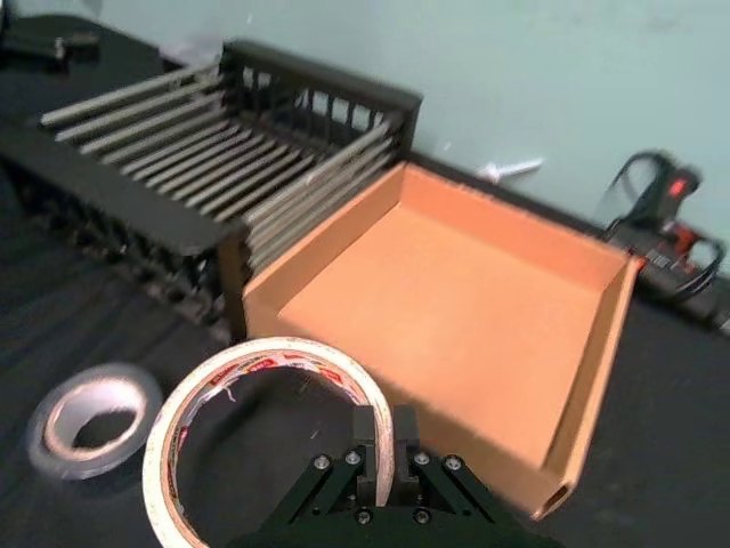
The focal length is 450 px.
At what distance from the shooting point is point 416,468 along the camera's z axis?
155mm

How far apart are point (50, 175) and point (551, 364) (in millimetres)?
326

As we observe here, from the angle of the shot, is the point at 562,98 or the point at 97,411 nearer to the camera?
the point at 97,411

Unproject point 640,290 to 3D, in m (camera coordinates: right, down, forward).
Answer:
(0.211, 0.008, 0.345)

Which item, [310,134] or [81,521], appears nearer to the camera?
[81,521]

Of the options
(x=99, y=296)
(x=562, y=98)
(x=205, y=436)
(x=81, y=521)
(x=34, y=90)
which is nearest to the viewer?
(x=81, y=521)

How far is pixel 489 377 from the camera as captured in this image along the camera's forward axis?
0.935 ft

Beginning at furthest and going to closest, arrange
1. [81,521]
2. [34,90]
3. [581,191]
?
1. [34,90]
2. [581,191]
3. [81,521]

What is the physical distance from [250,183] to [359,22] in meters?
0.223

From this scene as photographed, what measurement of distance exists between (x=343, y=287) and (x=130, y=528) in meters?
0.191

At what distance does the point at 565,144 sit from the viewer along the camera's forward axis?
41.8 cm

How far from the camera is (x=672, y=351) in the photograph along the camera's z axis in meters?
0.317

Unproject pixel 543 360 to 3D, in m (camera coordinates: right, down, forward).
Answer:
(0.117, 0.053, 0.299)

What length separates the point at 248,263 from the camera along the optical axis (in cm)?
26.5

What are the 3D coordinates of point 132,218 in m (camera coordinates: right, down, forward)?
(-0.121, -0.032, 0.230)

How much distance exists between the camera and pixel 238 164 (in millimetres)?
419

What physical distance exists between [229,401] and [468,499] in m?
0.159

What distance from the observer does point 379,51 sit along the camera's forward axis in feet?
1.565

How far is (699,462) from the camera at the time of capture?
0.255 m

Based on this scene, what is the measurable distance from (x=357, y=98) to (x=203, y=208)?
6.39 inches

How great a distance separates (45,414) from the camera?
0.212m

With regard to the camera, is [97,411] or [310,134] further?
[310,134]

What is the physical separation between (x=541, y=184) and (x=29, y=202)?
45.2 cm
